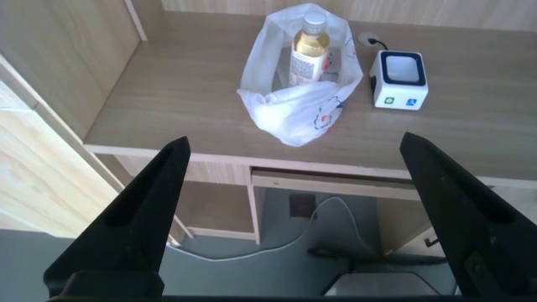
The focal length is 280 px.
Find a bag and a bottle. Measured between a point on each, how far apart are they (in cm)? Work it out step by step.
Bag: pixel (295, 112), depth ~ 47.3 cm
Bottle: pixel (308, 66), depth ~ 51.5 cm
Offset in the image plane ~ 9.6 cm
Depth offset = 51.5 - 47.3 = 4.2 cm
Straight-line distance = sqrt(offset in the image plane**2 + depth offset**2) = sqrt(9.6**2 + 4.2**2) = 10.5 cm
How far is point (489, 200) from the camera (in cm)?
8.5
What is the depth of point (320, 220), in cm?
119.6
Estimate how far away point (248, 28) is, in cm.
75.5
